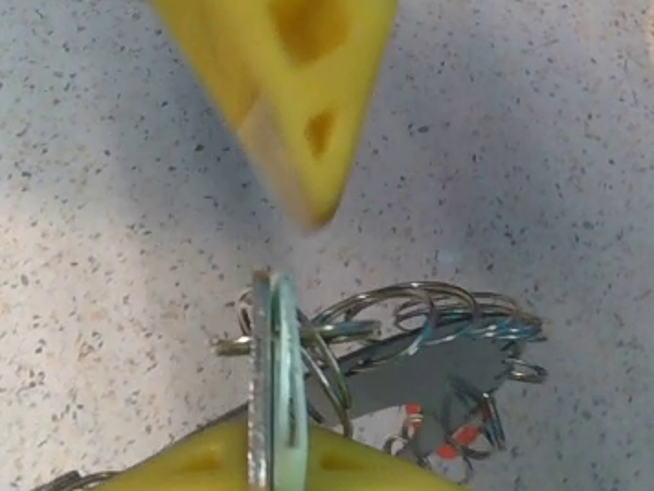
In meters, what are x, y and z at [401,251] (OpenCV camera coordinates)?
(0.031, 0.002, 0.313)

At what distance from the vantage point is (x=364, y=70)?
0.098 metres

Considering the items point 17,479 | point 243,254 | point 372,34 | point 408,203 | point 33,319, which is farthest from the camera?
point 408,203

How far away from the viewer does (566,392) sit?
0.301m

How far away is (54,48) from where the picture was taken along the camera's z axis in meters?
0.320

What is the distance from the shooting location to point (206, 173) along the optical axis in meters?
0.310

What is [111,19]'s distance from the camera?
0.333 m

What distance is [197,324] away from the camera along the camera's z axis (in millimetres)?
283

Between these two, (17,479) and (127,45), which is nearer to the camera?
(17,479)

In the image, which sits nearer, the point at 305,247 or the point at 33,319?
the point at 33,319

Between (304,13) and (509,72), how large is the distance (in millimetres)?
288

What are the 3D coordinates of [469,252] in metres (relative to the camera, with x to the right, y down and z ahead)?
(0.061, 0.003, 0.318)

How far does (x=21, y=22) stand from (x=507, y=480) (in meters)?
0.289

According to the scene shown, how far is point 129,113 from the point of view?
31.4 cm

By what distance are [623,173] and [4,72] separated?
29.2 cm

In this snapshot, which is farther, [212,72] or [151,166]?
[151,166]

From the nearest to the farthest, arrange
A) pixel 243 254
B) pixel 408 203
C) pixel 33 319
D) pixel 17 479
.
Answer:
1. pixel 17 479
2. pixel 33 319
3. pixel 243 254
4. pixel 408 203

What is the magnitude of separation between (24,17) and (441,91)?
203 mm

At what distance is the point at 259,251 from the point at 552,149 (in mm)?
150

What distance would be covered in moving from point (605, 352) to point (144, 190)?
8.05 inches

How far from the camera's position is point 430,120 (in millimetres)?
343

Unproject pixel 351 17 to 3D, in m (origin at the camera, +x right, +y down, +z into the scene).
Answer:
(0.003, -0.030, 0.095)

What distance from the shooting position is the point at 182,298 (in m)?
0.286
